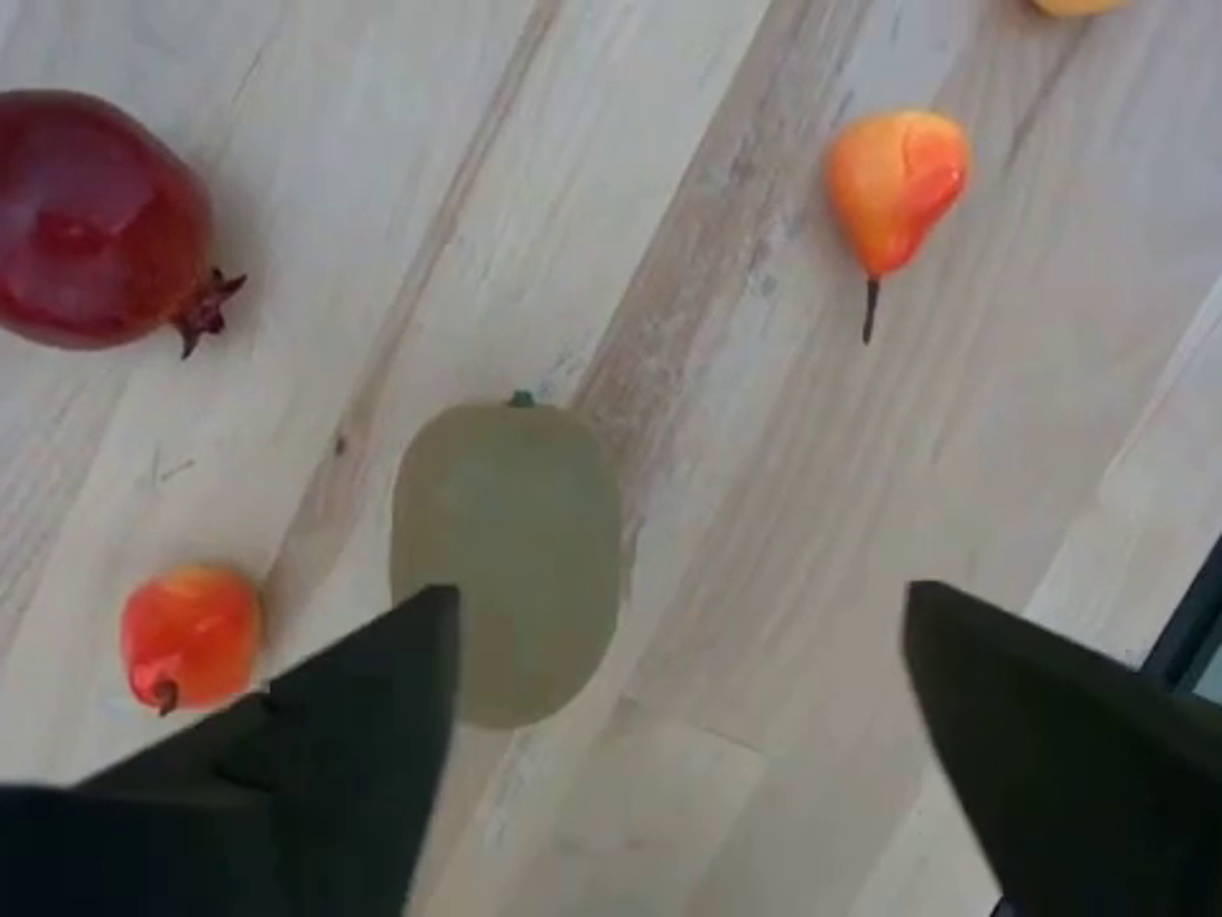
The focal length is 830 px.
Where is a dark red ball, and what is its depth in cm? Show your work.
Location: (62, 217)
Edge pixels: (77, 92), (77, 350)
Apparent size = 350 - 92 = 258 px
True size ≈ 4.6 cm
Distance from the camera = focal length * true size / apparent size = 830 * 4.6 / 258 = 14.8 cm
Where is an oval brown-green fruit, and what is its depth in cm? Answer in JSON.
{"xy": [502, 554], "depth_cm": 15.8}
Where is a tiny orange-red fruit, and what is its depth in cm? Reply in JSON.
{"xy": [189, 635], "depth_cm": 17.5}
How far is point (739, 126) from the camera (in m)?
0.194
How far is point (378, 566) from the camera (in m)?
0.201
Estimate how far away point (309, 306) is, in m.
0.187
